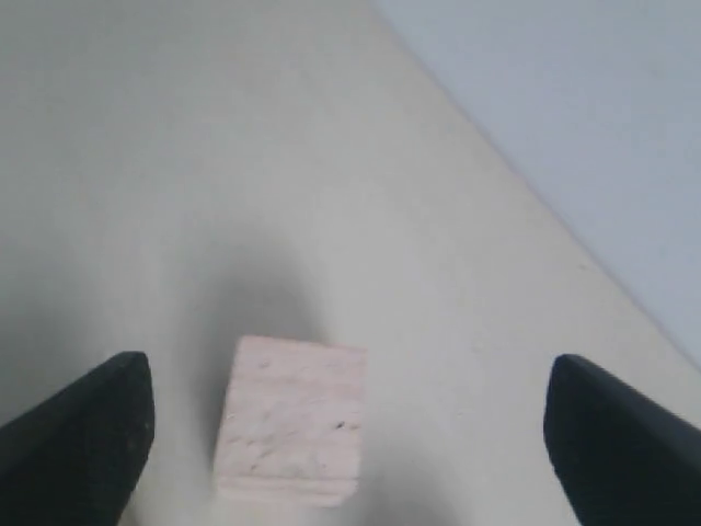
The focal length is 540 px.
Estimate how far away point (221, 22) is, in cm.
45.6
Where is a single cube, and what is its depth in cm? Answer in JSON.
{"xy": [290, 433], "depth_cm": 22.9}
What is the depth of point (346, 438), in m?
0.231
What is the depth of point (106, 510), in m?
0.099
